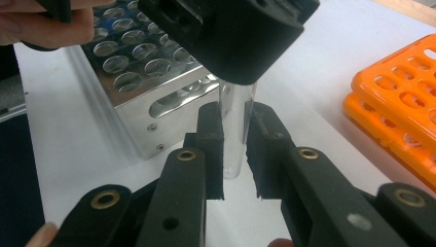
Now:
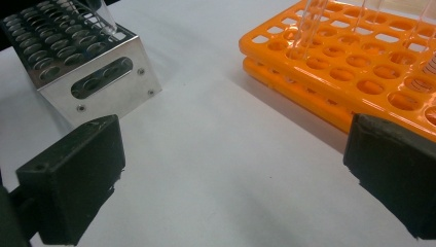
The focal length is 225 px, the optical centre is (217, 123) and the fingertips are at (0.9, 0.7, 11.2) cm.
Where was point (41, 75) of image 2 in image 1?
[115, 83]
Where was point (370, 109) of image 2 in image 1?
out of view
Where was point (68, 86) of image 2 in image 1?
[148, 104]
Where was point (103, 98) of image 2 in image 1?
[178, 116]
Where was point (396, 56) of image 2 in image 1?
out of view
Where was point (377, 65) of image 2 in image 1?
out of view
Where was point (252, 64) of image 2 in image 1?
[355, 104]
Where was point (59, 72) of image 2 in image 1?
[140, 84]
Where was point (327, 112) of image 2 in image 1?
out of view
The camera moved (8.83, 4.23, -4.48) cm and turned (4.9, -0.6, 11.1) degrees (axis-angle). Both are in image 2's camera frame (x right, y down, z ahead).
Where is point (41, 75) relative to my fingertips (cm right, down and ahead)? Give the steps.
Same point in image 1: (115, 83)
Lens distortion: small
With the camera's turn undone = (115, 83) rotated by (-4.9, 0.6, -11.1) degrees = (115, 122)
Disparity in x = 115 - 41 = 74 px
Pixels from centre = 115 - 217 = -102 px
Depth = (focal length × move right - pixels from centre × move ahead) / disparity = (225 × 8.83 - (-102) × (-4.48)) / 74 = (1986.75 - 456.96) / 74 = 1529.79 / 74 = 20.7 cm
Right of the camera ≈ -16.4 cm
Down from the camera ≈ -4.4 cm
From the fingertips = (right, down, depth) - fingertips = (-16.4, -4.4, 20.7) - (0.9, 0.7, 11.2) = (-17.3, -5.1, 9.5) cm
Would the fingertips close on that exact spot? no
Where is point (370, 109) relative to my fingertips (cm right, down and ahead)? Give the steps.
Same point in image 1: out of view, so can't triangulate
Depth ≈ 15.7 cm
Right of the camera = (x - centre x) × depth / focal length = (370 - 217) × 15.7 / 225 = 10.7 cm
Down from the camera = (y - centre y) × depth / focal length = (109 - 123) × 15.7 / 225 = -1.0 cm
From the fingertips = (right, down, depth) - fingertips = (10.7, -1.0, 15.7) - (0.9, 0.7, 11.2) = (9.8, -1.7, 4.5) cm
Would the fingertips close on that exact spot? no
